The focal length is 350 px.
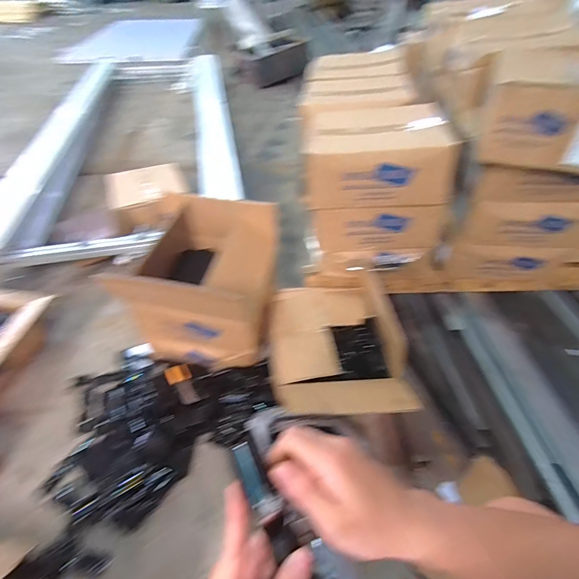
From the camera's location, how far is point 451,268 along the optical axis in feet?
3.35

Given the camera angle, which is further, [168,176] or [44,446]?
[168,176]

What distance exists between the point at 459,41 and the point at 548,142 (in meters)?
0.53

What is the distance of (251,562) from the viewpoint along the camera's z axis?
0.910ft

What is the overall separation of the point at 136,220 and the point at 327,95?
76.4 cm

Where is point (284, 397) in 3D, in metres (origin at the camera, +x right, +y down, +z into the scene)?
(-0.011, 0.243, 0.791)

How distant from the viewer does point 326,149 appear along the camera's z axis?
31.53 inches

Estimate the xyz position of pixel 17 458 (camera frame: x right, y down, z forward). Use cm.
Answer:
(-63.0, 39.2, 81.5)

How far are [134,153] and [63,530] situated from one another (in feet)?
6.43

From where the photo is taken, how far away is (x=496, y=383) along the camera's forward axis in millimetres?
897

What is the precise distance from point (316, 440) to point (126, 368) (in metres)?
0.86

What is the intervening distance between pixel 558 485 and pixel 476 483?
154 millimetres

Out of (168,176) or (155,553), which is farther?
(168,176)

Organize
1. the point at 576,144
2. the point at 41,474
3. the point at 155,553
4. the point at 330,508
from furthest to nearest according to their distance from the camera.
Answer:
the point at 41,474 → the point at 155,553 → the point at 576,144 → the point at 330,508

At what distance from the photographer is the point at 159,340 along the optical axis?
96.8 centimetres

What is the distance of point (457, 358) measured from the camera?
3.191 feet

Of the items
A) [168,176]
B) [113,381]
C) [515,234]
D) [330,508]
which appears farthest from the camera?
[168,176]

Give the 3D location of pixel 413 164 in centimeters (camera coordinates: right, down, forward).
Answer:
(25.6, -25.9, 72.5)

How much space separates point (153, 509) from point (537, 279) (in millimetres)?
1156

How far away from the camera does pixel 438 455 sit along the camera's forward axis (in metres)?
0.81

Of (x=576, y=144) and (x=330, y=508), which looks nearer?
(x=330, y=508)

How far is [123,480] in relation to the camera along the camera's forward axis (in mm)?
772

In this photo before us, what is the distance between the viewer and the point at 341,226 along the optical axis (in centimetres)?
87.4
